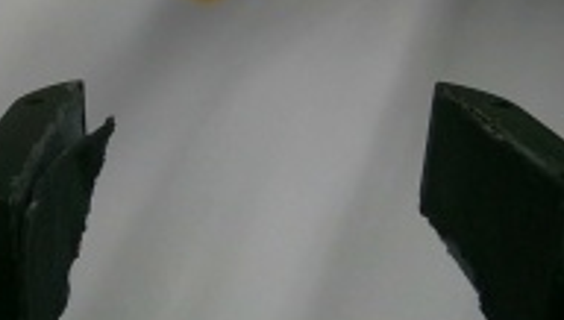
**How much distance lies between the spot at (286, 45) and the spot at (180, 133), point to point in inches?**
2.6 inches

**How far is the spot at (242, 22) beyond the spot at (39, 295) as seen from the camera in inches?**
8.0 inches

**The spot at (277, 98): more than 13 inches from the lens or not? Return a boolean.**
false

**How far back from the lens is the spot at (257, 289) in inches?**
9.0 inches

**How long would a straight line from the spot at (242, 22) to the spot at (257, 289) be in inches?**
4.6 inches

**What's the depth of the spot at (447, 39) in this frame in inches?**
11.8 inches

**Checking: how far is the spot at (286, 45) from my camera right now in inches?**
11.0 inches

